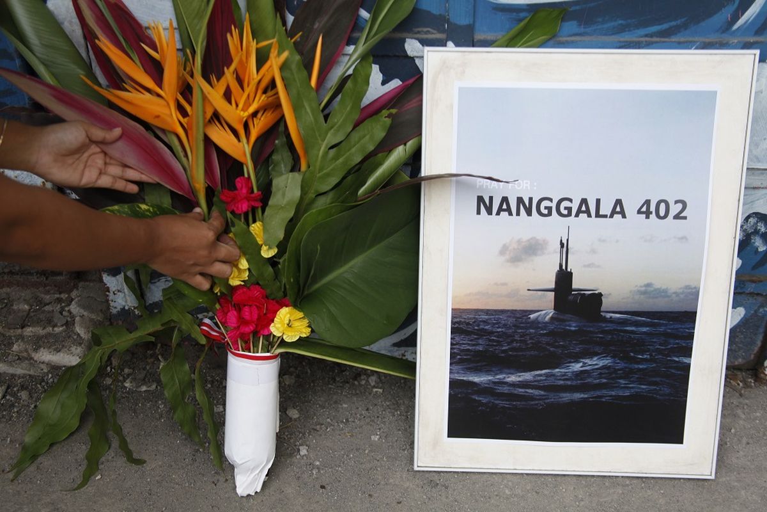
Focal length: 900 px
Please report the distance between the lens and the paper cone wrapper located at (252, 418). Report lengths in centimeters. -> 104.5 centimetres
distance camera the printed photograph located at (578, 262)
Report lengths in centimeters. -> 105.2 centimetres
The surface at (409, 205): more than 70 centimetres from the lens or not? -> yep
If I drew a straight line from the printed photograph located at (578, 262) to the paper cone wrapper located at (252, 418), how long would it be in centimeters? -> 42.3 centimetres
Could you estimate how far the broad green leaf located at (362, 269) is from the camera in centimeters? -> 107.2 centimetres
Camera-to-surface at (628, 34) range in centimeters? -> 113.6 centimetres
